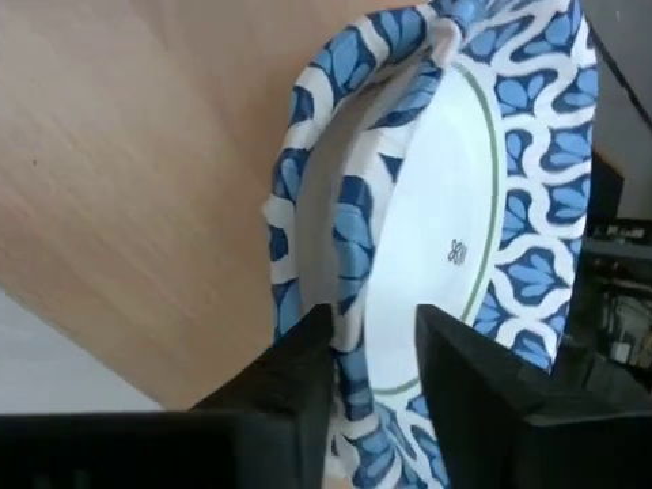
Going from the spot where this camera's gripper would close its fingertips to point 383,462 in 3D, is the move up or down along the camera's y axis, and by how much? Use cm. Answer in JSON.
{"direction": "down", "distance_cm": 3.4}

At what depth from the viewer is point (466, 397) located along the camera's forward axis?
0.242 ft

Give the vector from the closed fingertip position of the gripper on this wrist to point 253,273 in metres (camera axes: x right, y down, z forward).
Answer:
(-0.040, -0.009, 0.059)

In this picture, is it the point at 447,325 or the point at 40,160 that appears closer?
the point at 447,325

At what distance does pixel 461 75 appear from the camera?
0.17 meters

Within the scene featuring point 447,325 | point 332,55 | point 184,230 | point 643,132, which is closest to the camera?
point 447,325

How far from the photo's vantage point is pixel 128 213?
0.454 feet

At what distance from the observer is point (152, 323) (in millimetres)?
147

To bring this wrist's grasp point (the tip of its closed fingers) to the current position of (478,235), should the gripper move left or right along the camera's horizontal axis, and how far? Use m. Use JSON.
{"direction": "right", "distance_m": 0.058}

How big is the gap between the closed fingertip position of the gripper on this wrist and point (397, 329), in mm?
60

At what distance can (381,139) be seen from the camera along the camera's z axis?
93mm

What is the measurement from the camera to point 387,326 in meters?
0.16

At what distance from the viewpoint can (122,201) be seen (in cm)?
13.7

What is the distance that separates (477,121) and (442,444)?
0.13 m

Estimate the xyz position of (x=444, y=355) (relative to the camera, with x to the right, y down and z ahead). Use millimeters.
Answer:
(23, 21, 83)

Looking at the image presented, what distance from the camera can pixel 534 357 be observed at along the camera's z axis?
0.676 ft

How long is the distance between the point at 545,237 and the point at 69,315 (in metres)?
0.19

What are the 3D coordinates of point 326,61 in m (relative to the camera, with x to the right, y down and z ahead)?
(0.000, -0.048, 0.116)

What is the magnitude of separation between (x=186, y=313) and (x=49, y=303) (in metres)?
0.04

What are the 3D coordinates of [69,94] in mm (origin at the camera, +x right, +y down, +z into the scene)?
(-72, -42, 125)

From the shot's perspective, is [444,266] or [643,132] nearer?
[444,266]

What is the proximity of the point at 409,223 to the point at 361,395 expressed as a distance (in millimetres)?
84

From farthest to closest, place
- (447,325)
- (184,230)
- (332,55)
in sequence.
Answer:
(184,230) > (332,55) > (447,325)

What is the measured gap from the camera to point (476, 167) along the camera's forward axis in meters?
0.19

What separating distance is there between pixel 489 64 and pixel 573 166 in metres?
0.06

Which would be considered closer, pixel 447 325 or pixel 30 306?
pixel 447 325

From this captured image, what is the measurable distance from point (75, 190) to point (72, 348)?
4.7cm
